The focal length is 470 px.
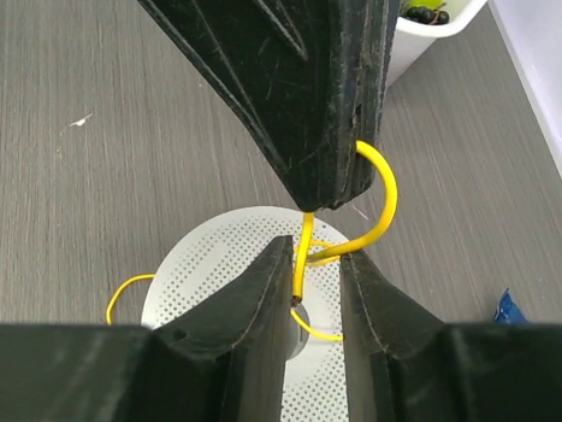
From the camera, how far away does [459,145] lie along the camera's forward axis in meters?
0.59

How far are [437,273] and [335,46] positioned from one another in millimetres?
450

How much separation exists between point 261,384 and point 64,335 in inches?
1.74

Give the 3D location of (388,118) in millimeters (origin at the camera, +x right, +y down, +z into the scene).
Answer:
(133, -114, 572)

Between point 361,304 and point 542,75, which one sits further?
point 542,75

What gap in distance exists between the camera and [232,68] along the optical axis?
0.380 feet

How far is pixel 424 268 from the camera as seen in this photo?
50.4 centimetres

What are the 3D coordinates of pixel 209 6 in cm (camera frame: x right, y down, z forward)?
(-1.7, -4.9, 11.3)

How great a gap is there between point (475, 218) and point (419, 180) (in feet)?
0.28

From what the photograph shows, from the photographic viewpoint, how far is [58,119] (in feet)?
1.50

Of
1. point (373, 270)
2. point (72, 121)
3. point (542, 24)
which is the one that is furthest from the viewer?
point (542, 24)

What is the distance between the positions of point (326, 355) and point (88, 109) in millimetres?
321

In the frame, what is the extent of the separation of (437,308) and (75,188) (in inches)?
14.69

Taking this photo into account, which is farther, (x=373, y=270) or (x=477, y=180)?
(x=477, y=180)

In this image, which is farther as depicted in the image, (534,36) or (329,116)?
(534,36)

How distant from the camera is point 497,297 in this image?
51.6cm

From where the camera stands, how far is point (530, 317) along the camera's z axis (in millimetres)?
517

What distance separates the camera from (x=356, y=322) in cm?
8.3

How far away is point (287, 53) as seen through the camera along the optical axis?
0.348 ft

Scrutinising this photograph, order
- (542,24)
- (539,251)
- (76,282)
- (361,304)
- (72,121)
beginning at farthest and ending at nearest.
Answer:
(542,24)
(539,251)
(72,121)
(76,282)
(361,304)

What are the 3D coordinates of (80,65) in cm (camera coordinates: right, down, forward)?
(-20.0, -14.6, 48.4)

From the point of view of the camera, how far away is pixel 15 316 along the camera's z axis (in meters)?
0.39

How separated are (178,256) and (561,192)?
52.3cm
